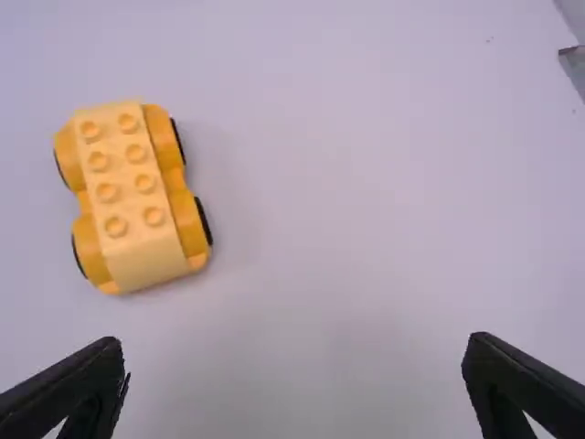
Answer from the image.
If a rail moved the gripper sideways until it reached the pale yellow block at <126, 194>, would it carry the gripper right or left in the camera image?
Answer: left
Which side of the yellow car is its far side from the gripper, right or left, as the camera sees it?
Answer: left
Would a gripper entering from the left border of the photo reach the yellow car sooner than one entering from the right border?
Answer: yes
Someone who gets it wrong says the pale yellow block at <126, 194> is on which side of the gripper in the camera view, left or right?
Answer: right
